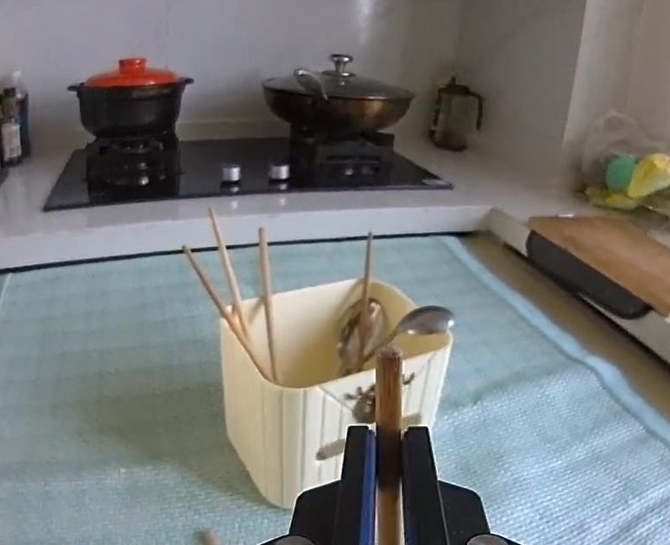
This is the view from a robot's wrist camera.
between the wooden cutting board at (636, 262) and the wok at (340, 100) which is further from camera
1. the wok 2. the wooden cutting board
1. the wok
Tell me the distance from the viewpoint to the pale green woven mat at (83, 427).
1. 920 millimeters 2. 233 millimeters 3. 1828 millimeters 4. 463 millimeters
4. 463 millimeters
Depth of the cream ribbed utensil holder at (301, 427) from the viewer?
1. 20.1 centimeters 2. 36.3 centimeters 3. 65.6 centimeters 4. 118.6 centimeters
2. 36.3 centimeters
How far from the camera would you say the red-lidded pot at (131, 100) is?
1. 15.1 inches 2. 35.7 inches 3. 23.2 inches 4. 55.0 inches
2. 35.7 inches
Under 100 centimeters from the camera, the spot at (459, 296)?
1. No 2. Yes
2. Yes
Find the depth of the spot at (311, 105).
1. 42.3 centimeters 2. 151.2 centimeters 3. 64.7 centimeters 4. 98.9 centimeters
4. 98.9 centimeters
